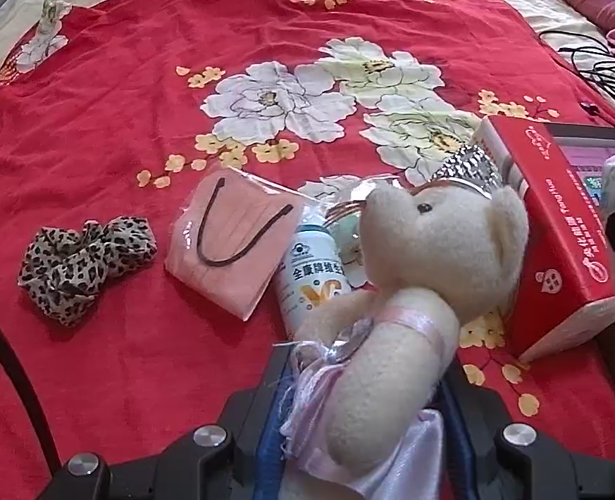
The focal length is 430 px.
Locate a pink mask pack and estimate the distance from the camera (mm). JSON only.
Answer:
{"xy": [230, 243], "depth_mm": 292}

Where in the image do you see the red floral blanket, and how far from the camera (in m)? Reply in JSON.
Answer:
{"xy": [124, 88], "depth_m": 0.452}

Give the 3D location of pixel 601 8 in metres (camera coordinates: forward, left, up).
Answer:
(0.698, -0.646, 0.555)

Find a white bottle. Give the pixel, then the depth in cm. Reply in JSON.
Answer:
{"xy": [314, 278], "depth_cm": 27.4}

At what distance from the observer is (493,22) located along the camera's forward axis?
2.023 ft

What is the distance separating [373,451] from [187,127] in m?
0.400

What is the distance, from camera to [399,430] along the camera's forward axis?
0.245 feet

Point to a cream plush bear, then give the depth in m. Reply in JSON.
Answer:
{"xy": [427, 271], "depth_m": 0.095}

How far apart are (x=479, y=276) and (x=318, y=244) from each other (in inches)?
7.85

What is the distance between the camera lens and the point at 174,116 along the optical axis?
0.424 metres

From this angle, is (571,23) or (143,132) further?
(571,23)

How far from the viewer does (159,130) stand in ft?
1.341

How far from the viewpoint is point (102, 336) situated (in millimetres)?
277

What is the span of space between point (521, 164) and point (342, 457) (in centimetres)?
27.9

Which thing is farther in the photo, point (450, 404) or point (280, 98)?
point (280, 98)

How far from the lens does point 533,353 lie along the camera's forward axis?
0.912 feet

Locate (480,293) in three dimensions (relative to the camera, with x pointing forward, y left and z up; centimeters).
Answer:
(9.3, -3.9, -1.0)

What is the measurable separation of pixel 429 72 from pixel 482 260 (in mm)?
480

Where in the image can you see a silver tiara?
(466,172)

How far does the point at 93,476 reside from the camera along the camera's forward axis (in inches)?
2.63

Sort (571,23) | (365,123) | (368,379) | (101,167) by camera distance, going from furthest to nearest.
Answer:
(571,23)
(365,123)
(101,167)
(368,379)

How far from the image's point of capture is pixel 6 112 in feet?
1.390

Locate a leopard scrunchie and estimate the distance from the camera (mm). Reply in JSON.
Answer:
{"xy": [85, 264], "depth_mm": 274}
